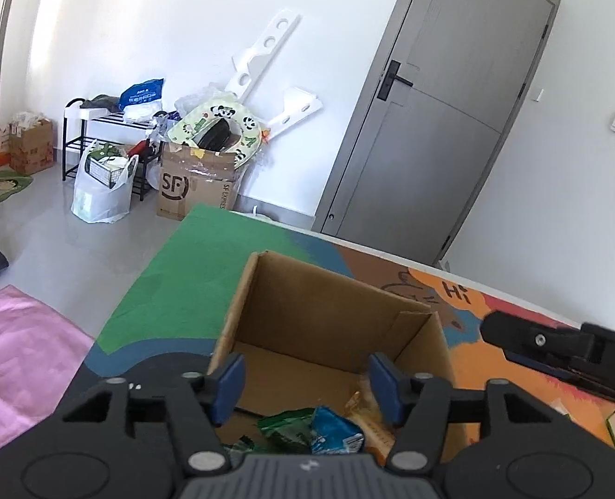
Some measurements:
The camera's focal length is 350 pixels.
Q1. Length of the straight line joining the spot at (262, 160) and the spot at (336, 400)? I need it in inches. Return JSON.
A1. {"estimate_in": 68.2}

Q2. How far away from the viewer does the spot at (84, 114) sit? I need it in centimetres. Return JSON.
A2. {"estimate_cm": 150.5}

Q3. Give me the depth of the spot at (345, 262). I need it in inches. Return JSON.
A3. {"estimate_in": 19.1}

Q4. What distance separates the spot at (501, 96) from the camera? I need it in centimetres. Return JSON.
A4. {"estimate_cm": 158.7}

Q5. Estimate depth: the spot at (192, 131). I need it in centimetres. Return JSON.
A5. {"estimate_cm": 145.8}

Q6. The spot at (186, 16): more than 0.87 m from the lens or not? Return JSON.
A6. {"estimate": true}

